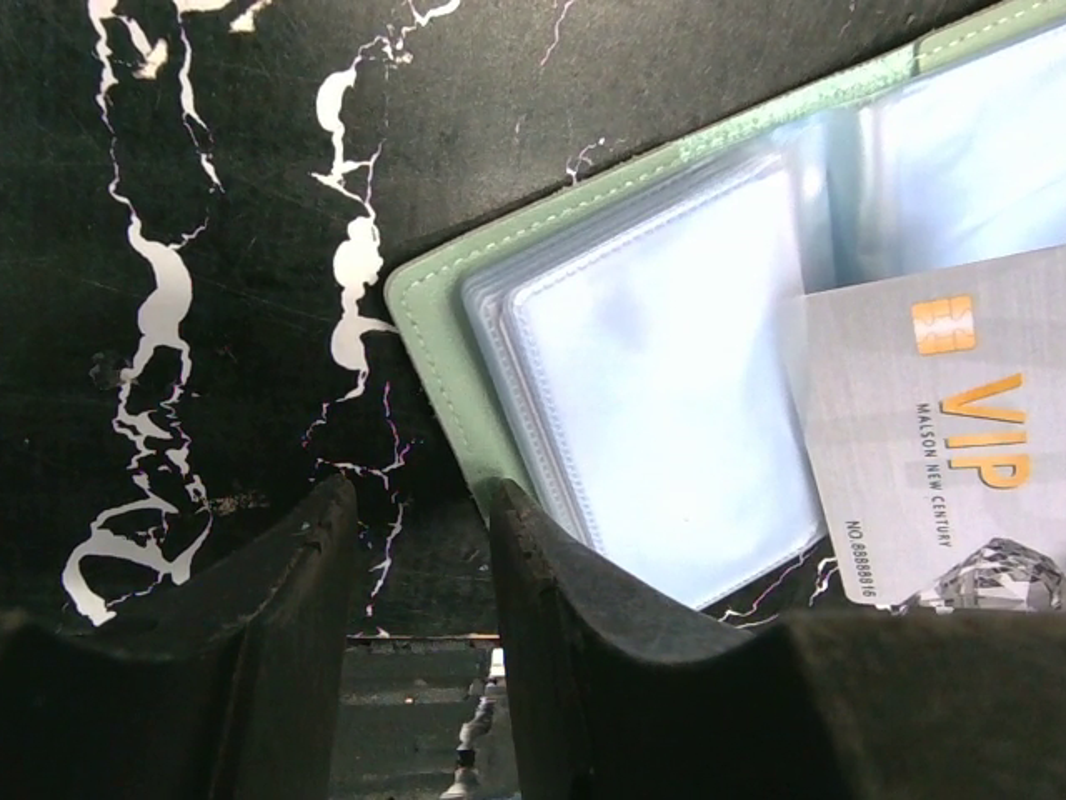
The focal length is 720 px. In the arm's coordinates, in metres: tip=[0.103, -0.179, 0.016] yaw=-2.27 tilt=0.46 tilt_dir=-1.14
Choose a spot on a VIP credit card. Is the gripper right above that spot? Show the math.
VIP credit card: at (975, 407)
Going straight down, the gripper lands at: (415, 482)
Offset right in the picture ≈ 0.099 m
Offset up in the picture ≈ 0.024 m
Picture right, in the arm's axes = (cos(yaw), sin(yaw)) = (cos(-2.27), sin(-2.27)) = (-0.644, -0.765)
Picture up, in the arm's axes = (-sin(yaw), cos(yaw)) = (0.765, -0.644)
Move = offset right · picture right + offset up · picture up = 0.099 · (-0.644, -0.765) + 0.024 · (0.765, -0.644) = (-0.045, -0.091) m
Target = tip + move = (0.103, -0.179) + (-0.045, -0.091) = (0.058, -0.270) m
Distance to move = √((-0.045)² + (-0.091)²) = 0.102 m
Lined up (within 0.02 m)? 0.102 ≥ 0.02, so no
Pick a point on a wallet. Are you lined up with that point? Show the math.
Wallet: at (950, 157)
Going straight down, the gripper lands at: (415, 482)
Offset right in the picture ≈ 0.092 m
Offset up in the picture ≈ 0.066 m
Picture right, in the arm's axes = (cos(yaw), sin(yaw)) = (cos(-2.27), sin(-2.27)) = (-0.644, -0.765)
Picture up, in the arm's axes = (-sin(yaw), cos(yaw)) = (0.765, -0.644)
Move = offset right · picture right + offset up · picture up = 0.092 · (-0.644, -0.765) + 0.066 · (0.765, -0.644) = (-0.009, -0.113) m
Target = tip + move = (0.103, -0.179) + (-0.009, -0.113) = (0.094, -0.292) m
Distance to move = √((-0.009)² + (-0.113)²) = 0.113 m
Lined up (within 0.02 m)? 0.113 ≥ 0.02, so no
